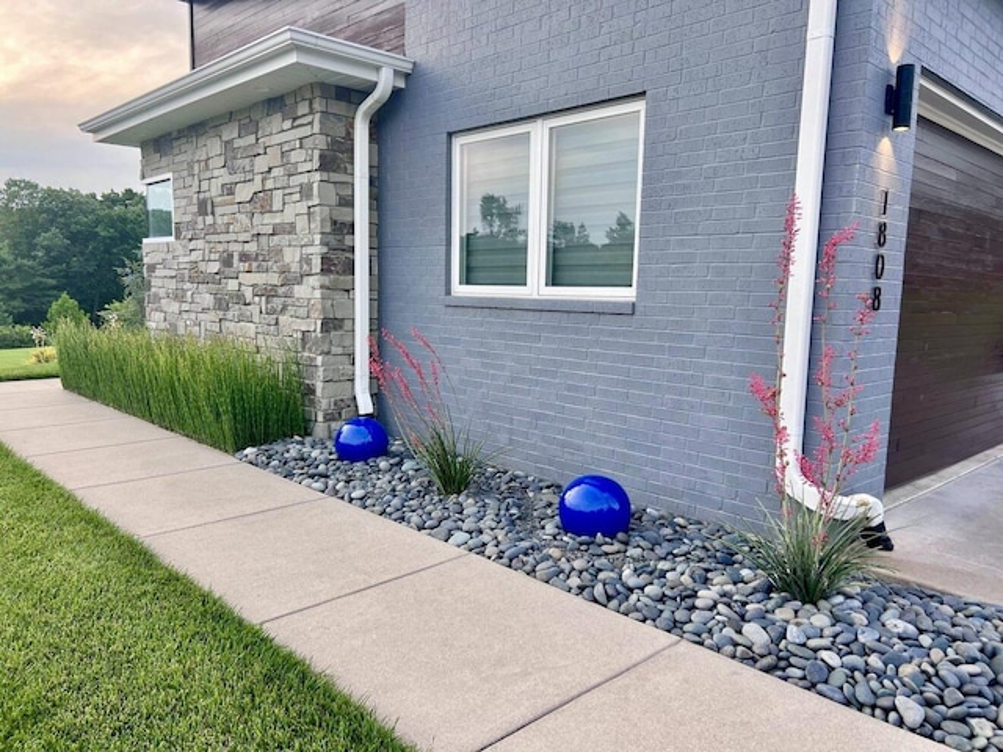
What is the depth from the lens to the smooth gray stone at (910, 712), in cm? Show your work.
Edges: (899, 695), (915, 729)
True size across the line of sight ≈ 11.8 cm
Size in pixels = √((915 − 899)² + (729 − 695)²) = 38 px
Focal length ≈ 710 px
Distance = focal length × true size / size in pixels = 710 × 11.8 / 38 = 220.5 cm
